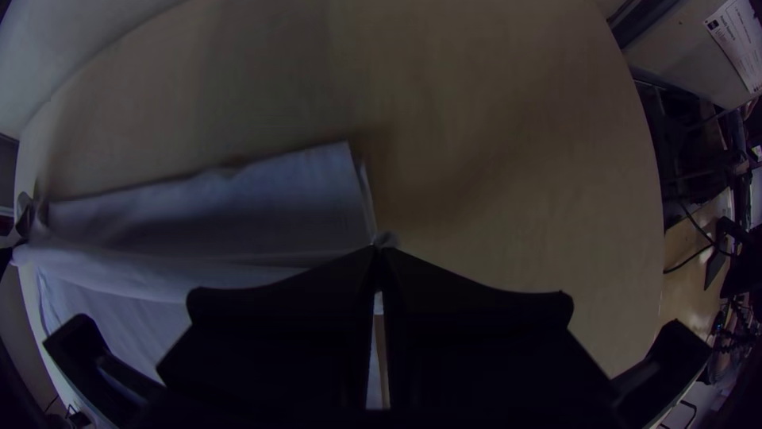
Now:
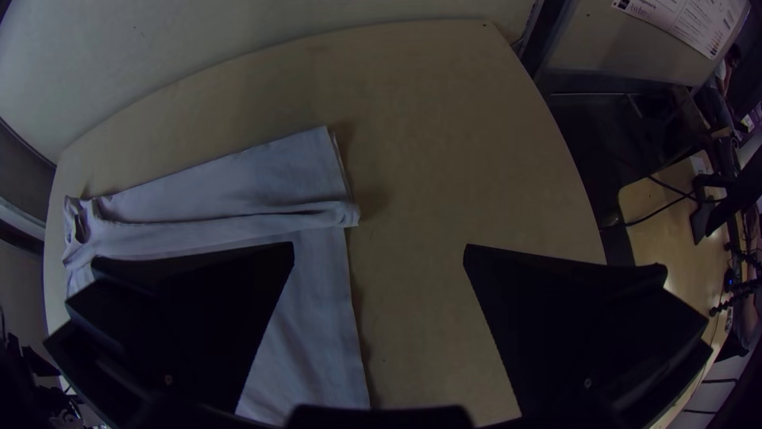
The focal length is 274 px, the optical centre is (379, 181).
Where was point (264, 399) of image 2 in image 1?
out of view
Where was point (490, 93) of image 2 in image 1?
[604, 118]
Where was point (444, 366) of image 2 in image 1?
out of view
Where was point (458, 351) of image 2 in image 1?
out of view
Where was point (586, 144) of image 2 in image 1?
hidden
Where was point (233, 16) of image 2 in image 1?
out of view
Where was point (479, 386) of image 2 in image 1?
out of view
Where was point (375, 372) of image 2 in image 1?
out of view
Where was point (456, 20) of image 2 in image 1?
out of view
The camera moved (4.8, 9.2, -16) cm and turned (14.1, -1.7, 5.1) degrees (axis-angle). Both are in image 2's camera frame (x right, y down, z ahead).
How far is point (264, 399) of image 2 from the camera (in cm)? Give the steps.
In image 1: out of view, so can't triangulate
Estimated depth ≈ 20.3 cm
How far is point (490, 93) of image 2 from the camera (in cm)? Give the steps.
In image 1: (604, 118)
Lens distortion: too large to triangulate
Estimated depth ≈ 34.0 cm
